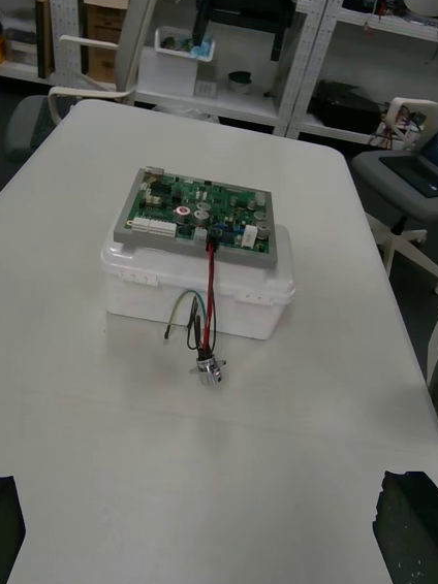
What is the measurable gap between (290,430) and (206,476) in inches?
4.92

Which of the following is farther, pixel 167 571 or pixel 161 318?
pixel 161 318

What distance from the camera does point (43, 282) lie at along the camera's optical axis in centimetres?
60.6

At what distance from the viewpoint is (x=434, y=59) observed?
283.0cm

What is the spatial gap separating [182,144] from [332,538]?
92.0 cm

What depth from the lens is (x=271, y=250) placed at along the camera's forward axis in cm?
50.7

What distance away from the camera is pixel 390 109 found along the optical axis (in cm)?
180.5

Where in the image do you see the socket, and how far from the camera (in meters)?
(210,368), 0.501 meters

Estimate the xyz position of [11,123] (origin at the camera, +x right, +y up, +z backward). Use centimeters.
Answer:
(-72.1, 58.9, -140.1)

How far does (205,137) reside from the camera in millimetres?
1107

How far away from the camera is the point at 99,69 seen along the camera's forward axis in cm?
251.1

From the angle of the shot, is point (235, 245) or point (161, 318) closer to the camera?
point (235, 245)

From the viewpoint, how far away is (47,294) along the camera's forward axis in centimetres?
58.9

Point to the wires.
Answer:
(210, 296)

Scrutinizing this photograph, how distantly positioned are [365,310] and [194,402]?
14.30 inches

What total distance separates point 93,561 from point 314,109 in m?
3.031

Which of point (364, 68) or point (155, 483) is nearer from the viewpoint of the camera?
point (155, 483)

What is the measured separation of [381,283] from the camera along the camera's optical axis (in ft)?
2.541

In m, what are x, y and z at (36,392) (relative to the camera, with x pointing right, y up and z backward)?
(-0.217, -0.121, -0.473)
